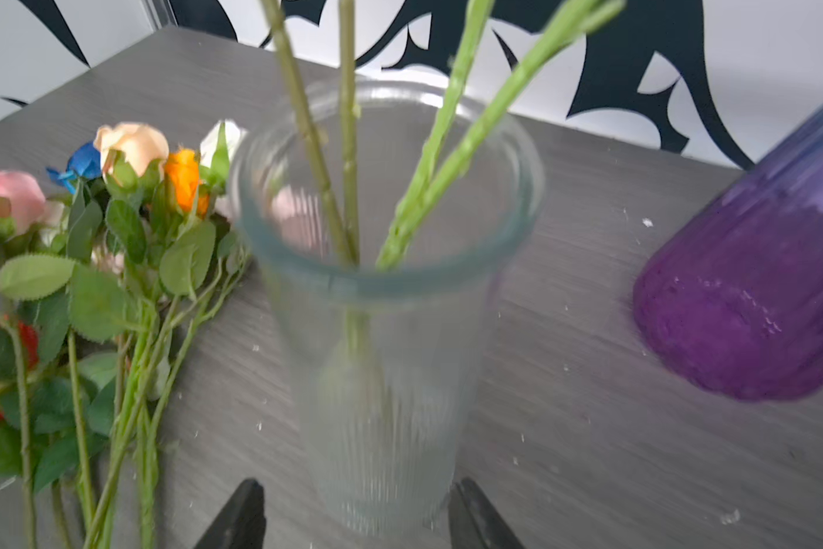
[request] From the camera's view, which way would the blue-to-purple ribbed vase have to be slid to move it away from the gripper, right or left?
[reply] Right.
[request] Relative to the gripper, which way, left or right in the camera view, is the blue-to-purple ribbed vase's sideways misalignment?
[reply] Right.
[request] Would the blue flower at (85, 167) take up less of the picture if it were relocated to the blue-to-purple ribbed vase's position?
[reply] No.
[request] When painting this scene from back to front, would the blue-to-purple ribbed vase be painted after the blue flower at (85, 167)?
[reply] Yes.
